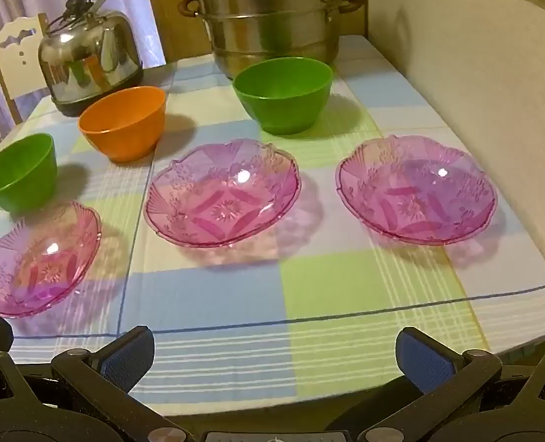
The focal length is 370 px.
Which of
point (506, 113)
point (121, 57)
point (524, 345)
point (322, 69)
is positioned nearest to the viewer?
point (524, 345)

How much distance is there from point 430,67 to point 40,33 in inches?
65.63

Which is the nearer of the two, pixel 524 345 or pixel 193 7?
pixel 524 345

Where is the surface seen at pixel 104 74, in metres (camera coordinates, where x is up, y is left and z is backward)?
(0.305, 0.341, -0.666)

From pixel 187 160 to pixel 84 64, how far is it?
395 millimetres

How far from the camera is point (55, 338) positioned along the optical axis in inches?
13.38

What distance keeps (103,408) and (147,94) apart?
605 mm

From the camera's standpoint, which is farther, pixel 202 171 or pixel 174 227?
pixel 202 171

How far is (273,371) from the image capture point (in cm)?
30.0

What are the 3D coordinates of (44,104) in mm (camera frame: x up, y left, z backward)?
(311, 591, -804)

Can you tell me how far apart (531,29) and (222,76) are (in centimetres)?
59.2

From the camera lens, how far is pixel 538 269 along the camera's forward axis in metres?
0.330

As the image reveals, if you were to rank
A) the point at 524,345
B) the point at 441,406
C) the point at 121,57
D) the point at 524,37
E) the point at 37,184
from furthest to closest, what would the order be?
1. the point at 121,57
2. the point at 37,184
3. the point at 524,37
4. the point at 524,345
5. the point at 441,406

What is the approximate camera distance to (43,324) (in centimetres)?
35.4

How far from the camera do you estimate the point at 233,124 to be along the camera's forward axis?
58.7 centimetres

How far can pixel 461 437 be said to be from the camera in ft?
0.163

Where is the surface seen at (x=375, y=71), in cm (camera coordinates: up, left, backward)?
(30.1, -20.4, -68.2)

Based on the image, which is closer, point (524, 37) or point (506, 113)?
point (524, 37)

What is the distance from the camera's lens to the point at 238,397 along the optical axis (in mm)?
286

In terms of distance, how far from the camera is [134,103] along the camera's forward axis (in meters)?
0.592

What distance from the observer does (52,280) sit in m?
0.399

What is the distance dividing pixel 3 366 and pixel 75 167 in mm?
587

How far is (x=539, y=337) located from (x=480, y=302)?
0.245 ft
